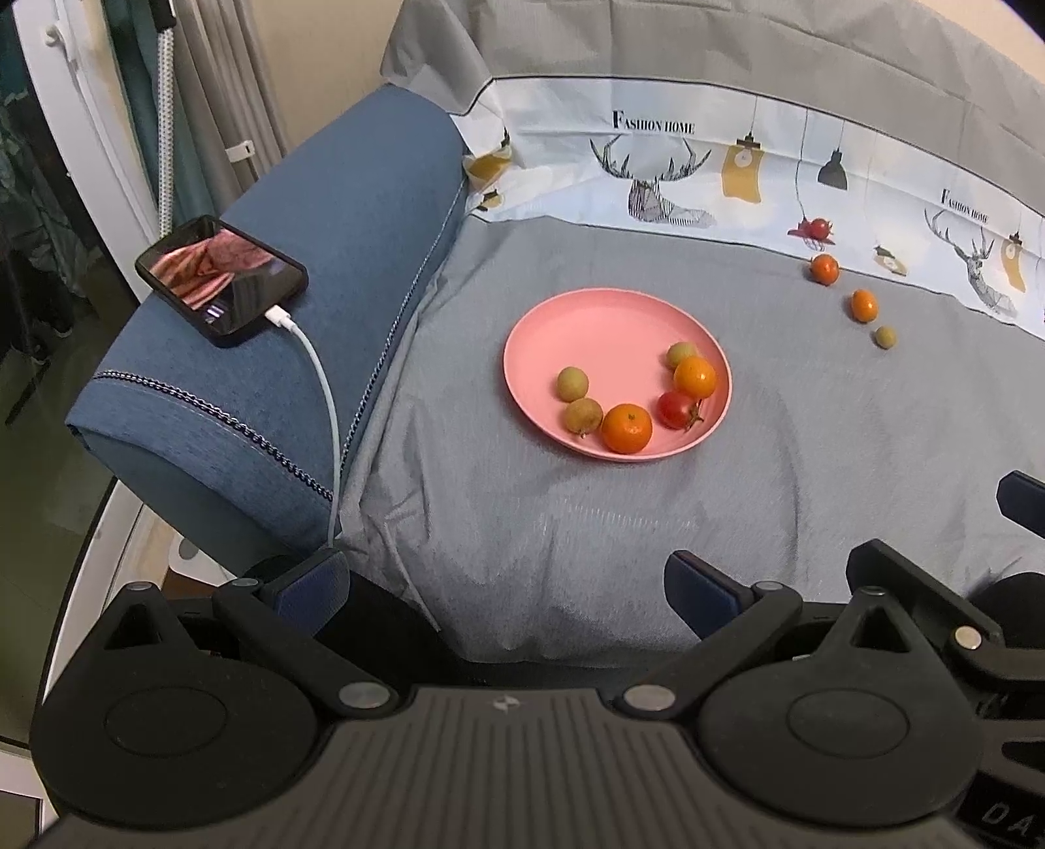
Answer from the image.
**Select the object that is smaller in real life: the pink plate located at (618, 334) or the orange fruit located at (626, 426).**
the orange fruit

**From the camera's view, does the orange fruit located at (626, 426) sit to the right or to the left of the phone?**
right

**To end up at the phone, should the pink plate located at (618, 334) be nudged left or right?**
left

**Look at the green-yellow fruit located at (571, 384): is the phone to its left or its right in the photo?**
left

**Toward the phone: does the pink plate located at (618, 334) go closer to the camera or farther from the camera?**
closer

